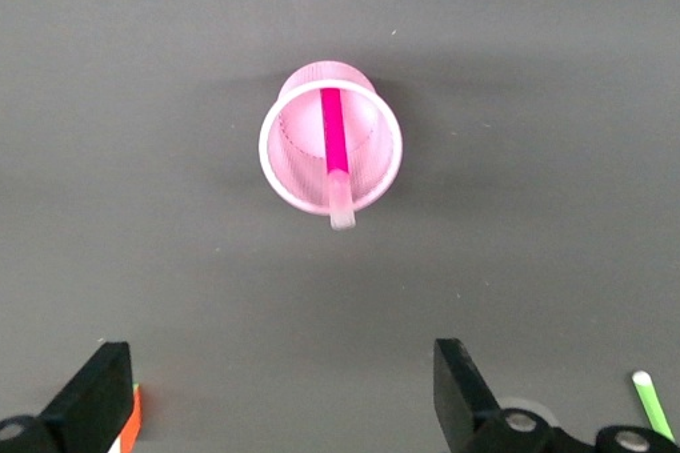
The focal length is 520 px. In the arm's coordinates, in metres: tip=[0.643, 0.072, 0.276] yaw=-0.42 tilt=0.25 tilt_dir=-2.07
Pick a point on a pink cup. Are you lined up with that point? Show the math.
Pink cup: at (275, 169)
Going straight down, the gripper lands at: (310, 146)
Error right in the picture ≈ -0.020 m
Error up in the picture ≈ 0.008 m (as if seen from straight overhead; perspective puts the point's pixel below the landing spot)
Picture right, in the arm's axes = (cos(yaw), sin(yaw)) = (cos(-0.42), sin(-0.42)) = (0.913, -0.408)
Picture up, in the arm's axes = (-sin(yaw), cos(yaw)) = (0.408, 0.913)
Move = error right × picture right + error up × picture up = -0.020 × (0.913, -0.408) + 0.008 × (0.408, 0.913) = (-0.015, 0.015) m
New position = tip + move = (0.643, 0.072) + (-0.015, 0.015) = (0.628, 0.087) m
Length of the move = √((-0.015)² + 0.015²) = 0.021 m
Lined up (within 0.02 m)? 0.021 ≥ 0.02, so no
